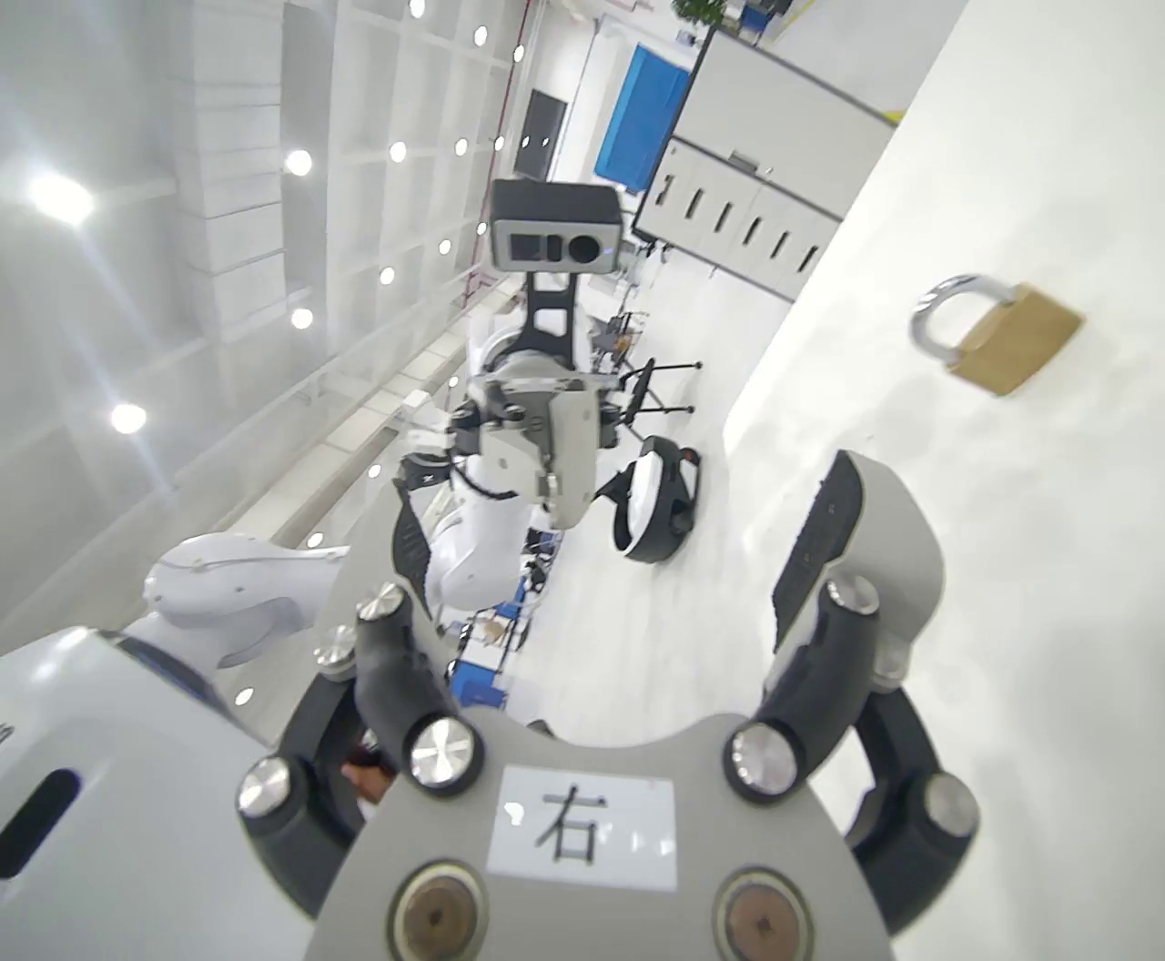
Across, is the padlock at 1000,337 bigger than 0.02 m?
yes
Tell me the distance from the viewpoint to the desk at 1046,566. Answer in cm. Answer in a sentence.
The desk at 1046,566 appears at a camera distance of 14.9 cm.
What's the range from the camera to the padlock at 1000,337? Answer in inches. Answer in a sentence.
In camera coordinates, the padlock at 1000,337 has a depth of 6.8 in.
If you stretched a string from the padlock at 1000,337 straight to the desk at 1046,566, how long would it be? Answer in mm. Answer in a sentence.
Going straight from the padlock at 1000,337 to the desk at 1046,566 covers 93 mm.
